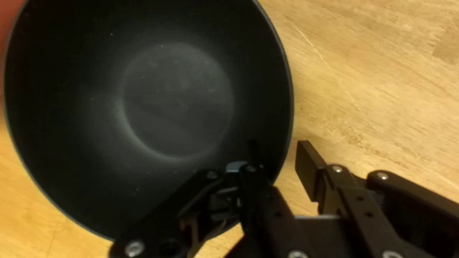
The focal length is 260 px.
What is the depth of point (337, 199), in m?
0.103
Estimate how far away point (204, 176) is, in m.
0.118
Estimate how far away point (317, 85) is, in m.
0.198
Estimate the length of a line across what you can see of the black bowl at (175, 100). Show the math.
Actual size ≈ 17.2 cm
Edges: (6, 120), (292, 120)
Size in the image = 292 - 6 = 286 px
